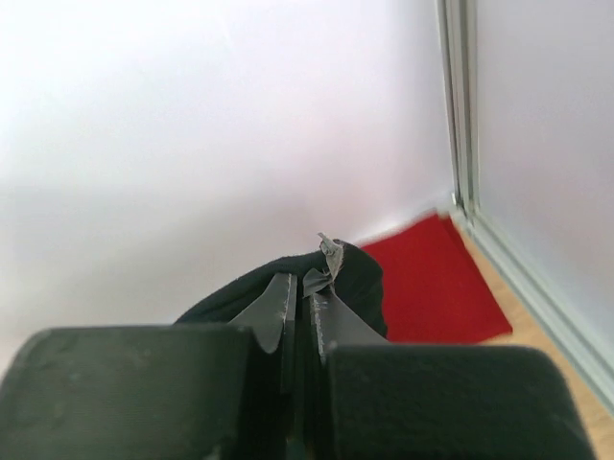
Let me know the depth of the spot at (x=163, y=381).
3.2 cm
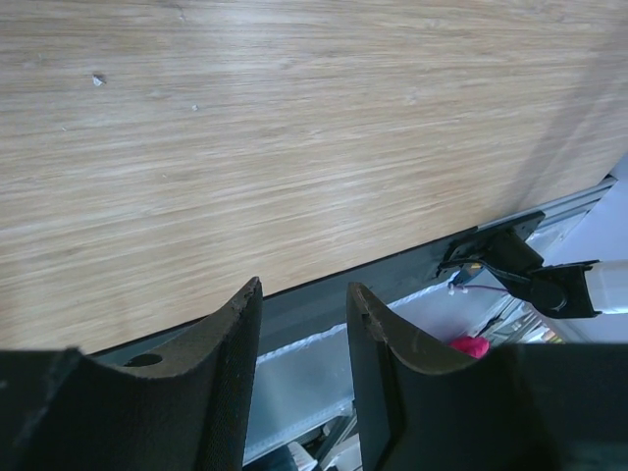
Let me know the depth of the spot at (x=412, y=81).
25.8 cm
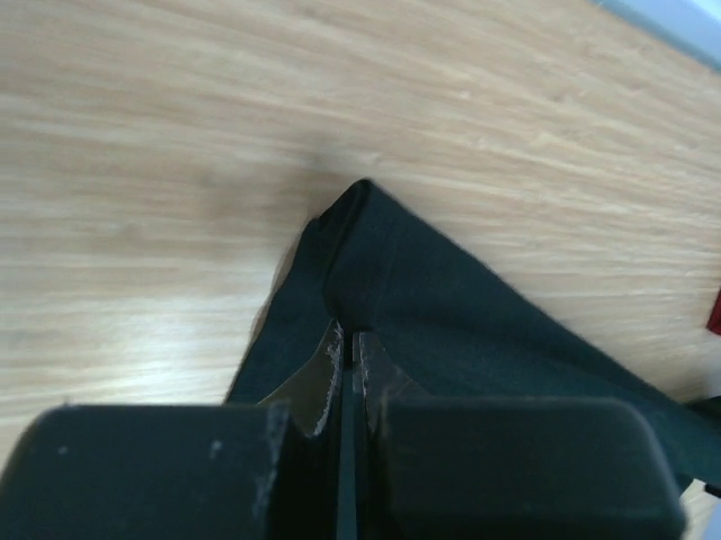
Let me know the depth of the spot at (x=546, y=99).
24.5 cm
